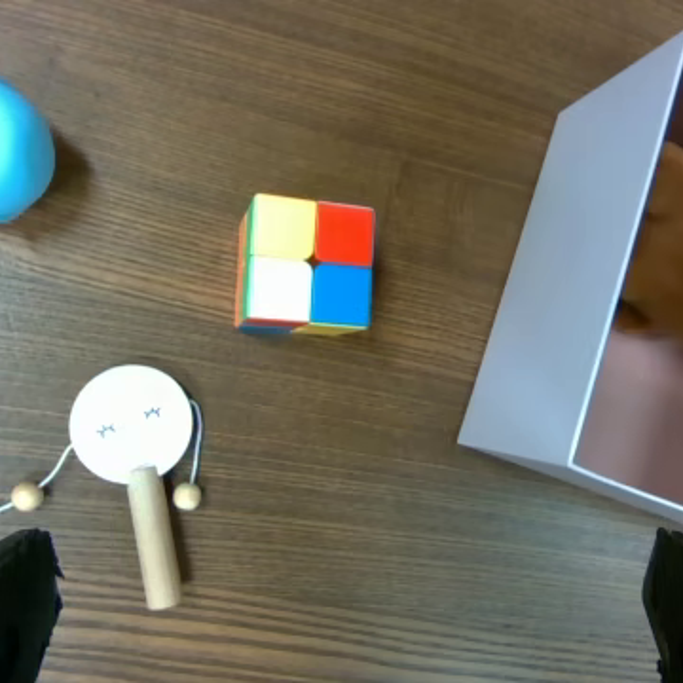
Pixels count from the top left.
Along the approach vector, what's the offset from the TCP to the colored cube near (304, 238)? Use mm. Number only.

167

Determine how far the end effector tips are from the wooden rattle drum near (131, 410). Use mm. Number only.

191

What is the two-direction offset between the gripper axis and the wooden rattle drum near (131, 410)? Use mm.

left: 94; down: 69

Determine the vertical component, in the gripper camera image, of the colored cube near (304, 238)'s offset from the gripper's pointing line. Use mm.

up: 2

